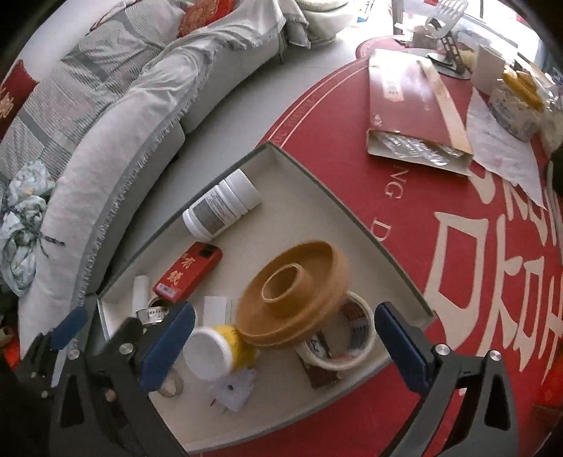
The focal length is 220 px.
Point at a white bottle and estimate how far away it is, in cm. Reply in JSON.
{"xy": [222, 207], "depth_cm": 17.6}
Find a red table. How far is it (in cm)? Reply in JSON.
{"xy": [457, 281], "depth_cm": 13.9}
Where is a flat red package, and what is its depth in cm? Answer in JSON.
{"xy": [405, 105], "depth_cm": 18.8}
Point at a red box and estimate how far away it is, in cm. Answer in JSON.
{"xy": [188, 269], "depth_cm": 17.2}
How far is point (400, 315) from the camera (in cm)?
8.6
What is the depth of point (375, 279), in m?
0.156
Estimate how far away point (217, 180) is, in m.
0.192
